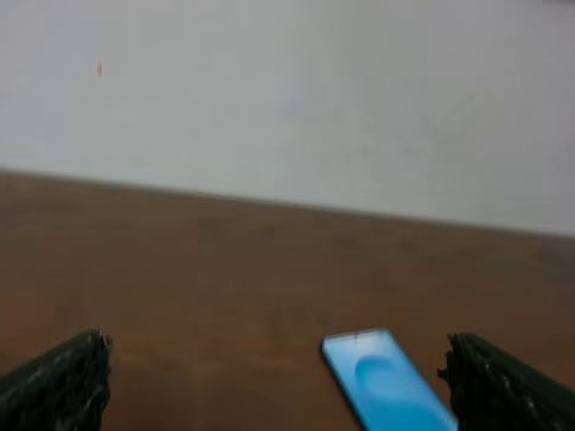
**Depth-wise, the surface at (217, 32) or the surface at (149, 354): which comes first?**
surface at (149, 354)

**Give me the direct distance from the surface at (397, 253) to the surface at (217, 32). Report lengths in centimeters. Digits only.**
39.6

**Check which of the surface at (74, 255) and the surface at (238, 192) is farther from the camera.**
surface at (238, 192)

